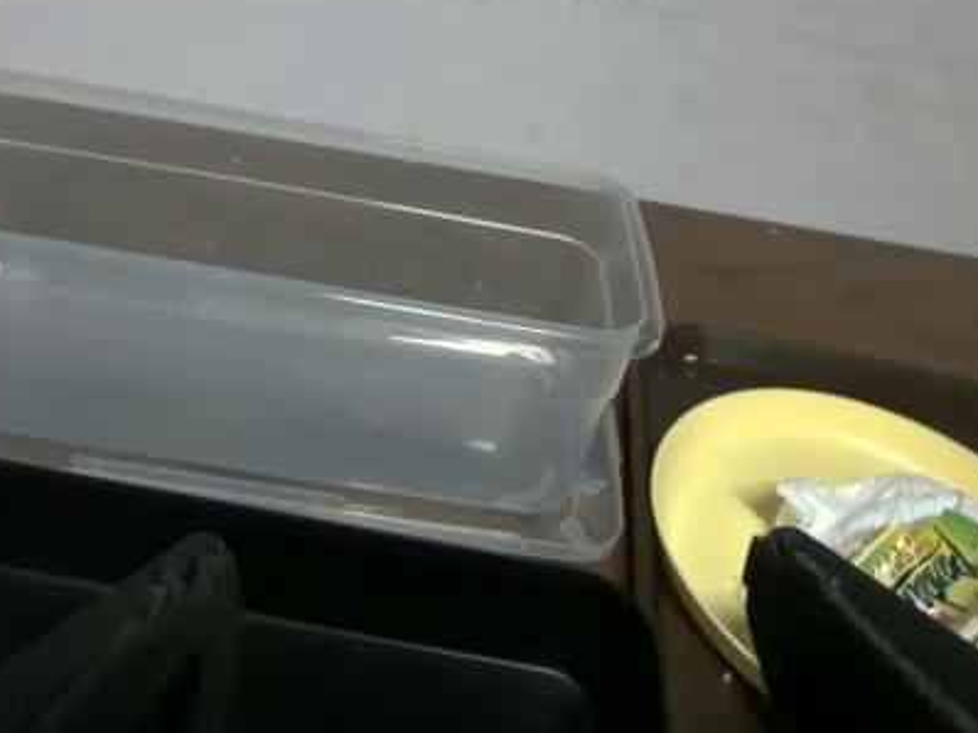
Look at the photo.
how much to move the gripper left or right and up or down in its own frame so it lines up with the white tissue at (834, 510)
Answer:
right 14.3 centimeters / down 15.3 centimeters
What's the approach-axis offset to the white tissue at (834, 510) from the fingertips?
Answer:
about 18.4 centimeters
